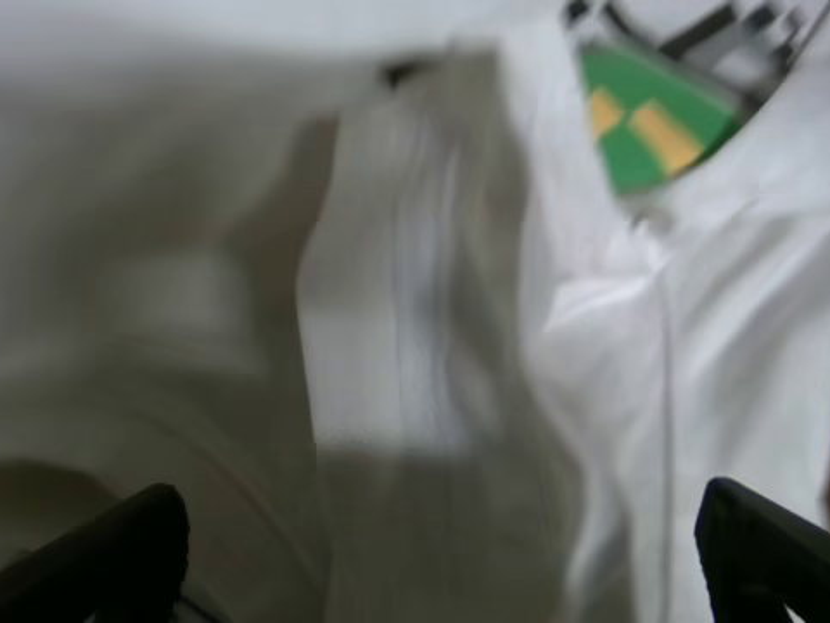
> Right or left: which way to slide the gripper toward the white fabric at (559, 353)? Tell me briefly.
Should be right.
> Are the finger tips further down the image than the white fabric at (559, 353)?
Yes.
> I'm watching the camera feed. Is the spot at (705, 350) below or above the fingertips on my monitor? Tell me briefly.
The spot at (705, 350) appears above the fingertips in the image.
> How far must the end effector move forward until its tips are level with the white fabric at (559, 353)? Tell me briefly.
About 4.1 cm.
